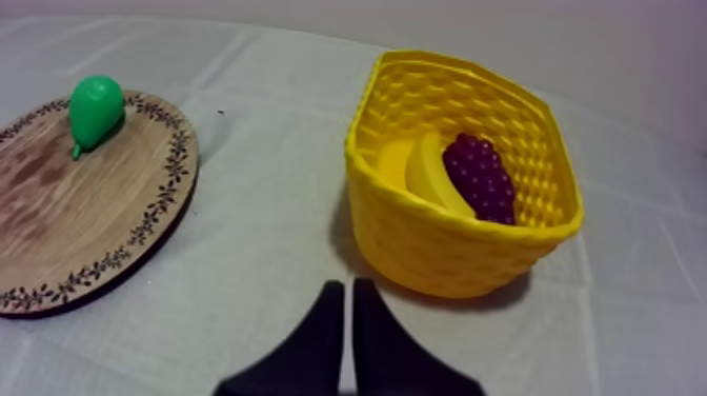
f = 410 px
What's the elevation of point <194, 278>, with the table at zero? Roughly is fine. 0.00m
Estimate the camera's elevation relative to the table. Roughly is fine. 0.27m
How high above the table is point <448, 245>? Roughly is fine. 0.08m
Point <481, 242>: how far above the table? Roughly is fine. 0.09m
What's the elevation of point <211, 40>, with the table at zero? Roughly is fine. 0.00m
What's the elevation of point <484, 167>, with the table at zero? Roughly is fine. 0.04m
